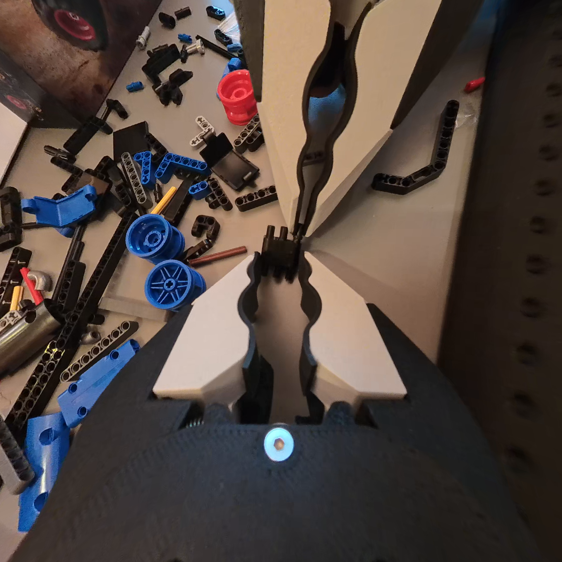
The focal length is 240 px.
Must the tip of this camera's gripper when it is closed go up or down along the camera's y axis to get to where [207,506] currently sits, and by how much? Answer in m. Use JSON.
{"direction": "down", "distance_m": 0.055}

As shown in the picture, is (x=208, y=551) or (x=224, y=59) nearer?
(x=208, y=551)

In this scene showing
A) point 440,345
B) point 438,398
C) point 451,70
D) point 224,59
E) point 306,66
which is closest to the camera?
point 438,398

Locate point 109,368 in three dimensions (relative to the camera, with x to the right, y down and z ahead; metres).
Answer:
(-0.107, 0.054, 0.147)

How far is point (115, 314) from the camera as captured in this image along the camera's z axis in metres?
0.165

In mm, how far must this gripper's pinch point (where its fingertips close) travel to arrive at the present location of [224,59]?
202

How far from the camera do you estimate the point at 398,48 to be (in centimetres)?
9.0

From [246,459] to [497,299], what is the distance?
0.435 ft

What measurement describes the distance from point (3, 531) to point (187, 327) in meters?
0.194

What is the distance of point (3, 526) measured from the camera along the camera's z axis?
0.140 metres

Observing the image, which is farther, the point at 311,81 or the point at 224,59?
the point at 224,59

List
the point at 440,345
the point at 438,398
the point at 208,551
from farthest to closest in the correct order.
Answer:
the point at 440,345, the point at 438,398, the point at 208,551

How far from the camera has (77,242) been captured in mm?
181

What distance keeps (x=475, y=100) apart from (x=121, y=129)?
0.914ft

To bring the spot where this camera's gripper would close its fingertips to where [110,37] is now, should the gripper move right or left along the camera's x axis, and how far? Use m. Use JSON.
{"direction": "left", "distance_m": 0.156}

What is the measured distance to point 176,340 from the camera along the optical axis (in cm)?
7.8

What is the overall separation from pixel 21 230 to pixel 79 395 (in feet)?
0.517

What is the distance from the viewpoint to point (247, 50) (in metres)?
0.094

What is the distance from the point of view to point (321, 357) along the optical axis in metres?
0.072

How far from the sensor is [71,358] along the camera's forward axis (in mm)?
159

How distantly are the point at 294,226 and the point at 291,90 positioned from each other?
6.1 centimetres

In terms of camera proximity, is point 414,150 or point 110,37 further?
point 110,37

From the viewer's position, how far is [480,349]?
0.111m

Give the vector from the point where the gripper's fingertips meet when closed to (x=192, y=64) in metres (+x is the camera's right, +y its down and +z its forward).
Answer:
(-0.083, -0.186, 0.068)

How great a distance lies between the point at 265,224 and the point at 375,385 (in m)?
0.127

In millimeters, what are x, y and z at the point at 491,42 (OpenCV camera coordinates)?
(154, -175, 173)

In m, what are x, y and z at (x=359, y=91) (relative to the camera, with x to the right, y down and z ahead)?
(0.032, -0.078, 0.097)
